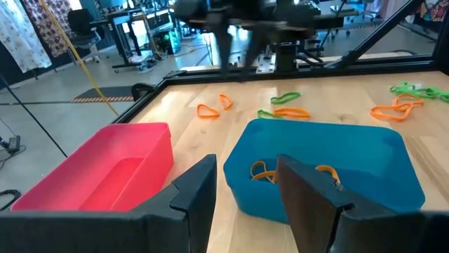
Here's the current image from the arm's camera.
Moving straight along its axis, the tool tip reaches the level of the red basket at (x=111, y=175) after 22.8 centimetres.
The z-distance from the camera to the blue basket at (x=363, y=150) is 29.3 centimetres.
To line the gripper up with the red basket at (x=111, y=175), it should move 20.2 centimetres to the left and 14.5 centimetres down.
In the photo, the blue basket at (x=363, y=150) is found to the right of the gripper.
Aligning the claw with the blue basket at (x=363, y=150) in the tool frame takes 16.7 centimetres to the right and 7.2 centimetres down.
